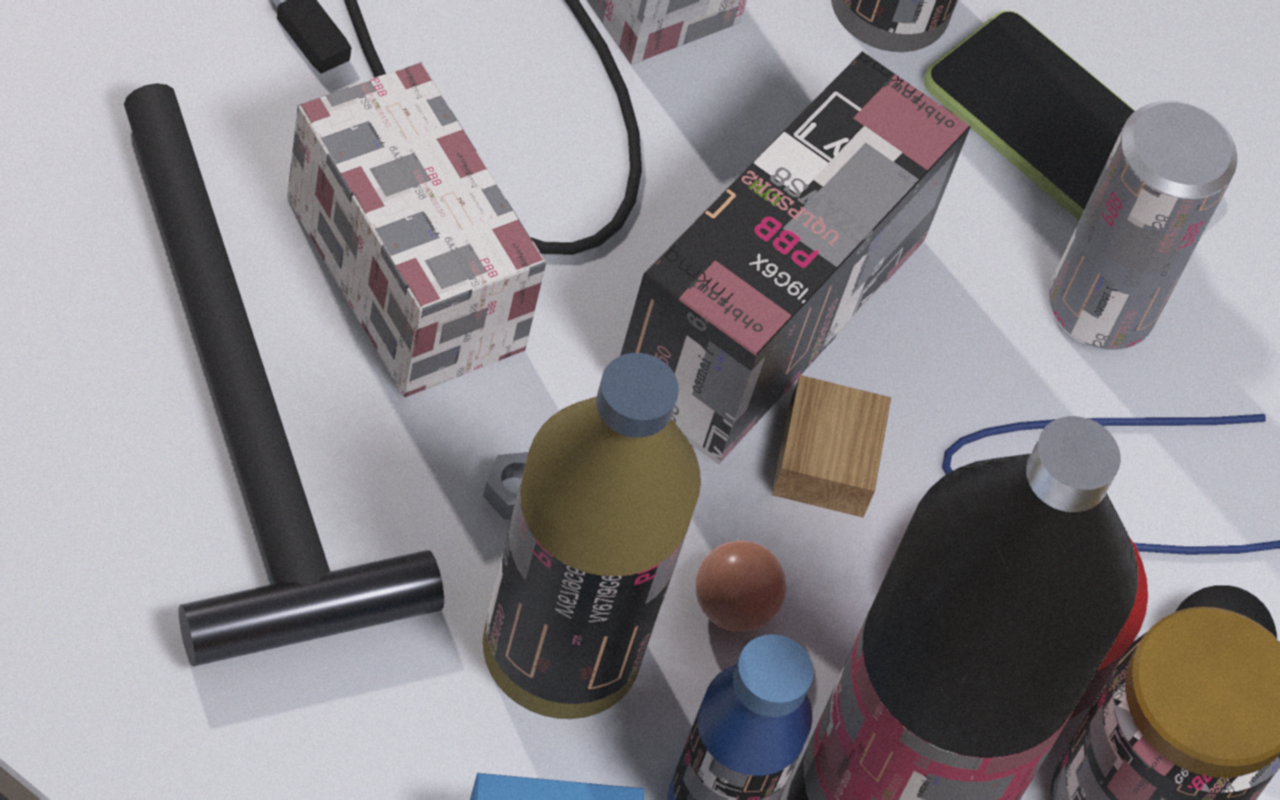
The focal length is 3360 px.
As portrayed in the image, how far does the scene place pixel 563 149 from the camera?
159.8 centimetres

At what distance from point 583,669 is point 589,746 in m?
0.050

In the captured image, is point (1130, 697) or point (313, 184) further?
point (313, 184)

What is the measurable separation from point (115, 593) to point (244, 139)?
24.8 cm

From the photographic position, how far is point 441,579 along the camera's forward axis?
1438 millimetres

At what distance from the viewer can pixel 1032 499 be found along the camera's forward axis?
1188 mm

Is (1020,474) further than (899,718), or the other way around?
(899,718)

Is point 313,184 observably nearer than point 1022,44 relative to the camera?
Yes

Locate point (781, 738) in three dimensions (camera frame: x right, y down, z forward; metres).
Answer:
(0.056, 0.135, 1.340)

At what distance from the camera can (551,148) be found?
159.7cm

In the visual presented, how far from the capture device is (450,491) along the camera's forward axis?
149.0 cm

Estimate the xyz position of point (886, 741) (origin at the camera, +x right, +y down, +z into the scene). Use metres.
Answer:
(0.096, 0.132, 1.304)

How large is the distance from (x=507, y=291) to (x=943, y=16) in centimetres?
30.4

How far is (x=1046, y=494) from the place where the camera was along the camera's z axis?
1180 mm

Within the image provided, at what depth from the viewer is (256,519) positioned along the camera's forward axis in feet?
4.756

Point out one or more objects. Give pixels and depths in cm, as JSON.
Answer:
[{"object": "bottle", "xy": [749, 726], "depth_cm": 133.5}, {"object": "box", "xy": [414, 228], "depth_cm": 147.1}]

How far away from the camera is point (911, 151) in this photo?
59.47 inches

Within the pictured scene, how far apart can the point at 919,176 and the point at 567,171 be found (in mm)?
182
